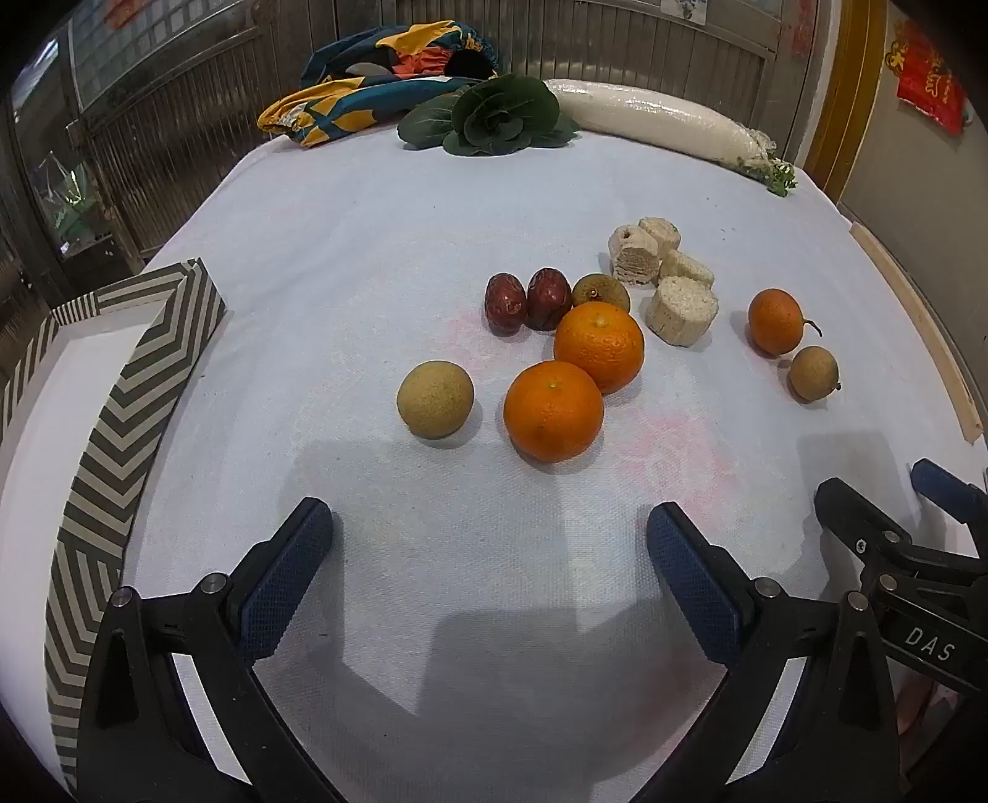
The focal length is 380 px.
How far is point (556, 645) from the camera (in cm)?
9.2
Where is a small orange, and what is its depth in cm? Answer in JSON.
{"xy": [554, 405], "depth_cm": 10.8}
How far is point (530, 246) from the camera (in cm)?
19.5
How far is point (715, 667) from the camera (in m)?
0.082
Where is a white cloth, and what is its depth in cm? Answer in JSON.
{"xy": [485, 637], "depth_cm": 9.3}
